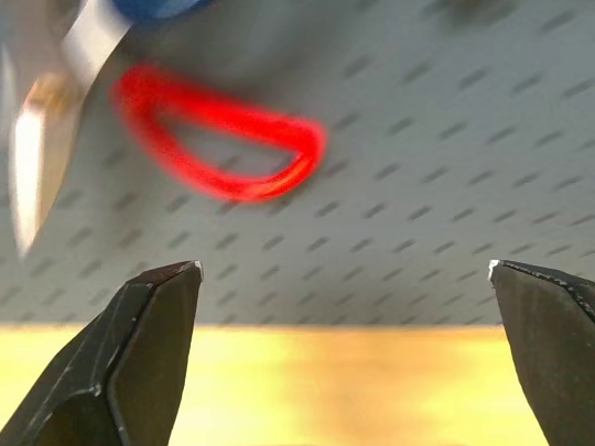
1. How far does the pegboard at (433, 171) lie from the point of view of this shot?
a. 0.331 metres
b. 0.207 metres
b. 0.207 metres
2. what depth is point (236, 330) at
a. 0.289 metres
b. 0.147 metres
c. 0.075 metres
a. 0.289 metres
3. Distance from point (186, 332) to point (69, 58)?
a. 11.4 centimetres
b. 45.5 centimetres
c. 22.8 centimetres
a. 11.4 centimetres
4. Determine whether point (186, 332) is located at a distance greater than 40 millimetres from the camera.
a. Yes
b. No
a. Yes
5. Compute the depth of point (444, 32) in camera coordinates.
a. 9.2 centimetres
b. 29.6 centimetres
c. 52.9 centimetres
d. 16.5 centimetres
d. 16.5 centimetres
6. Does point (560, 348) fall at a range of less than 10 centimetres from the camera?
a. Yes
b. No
a. Yes
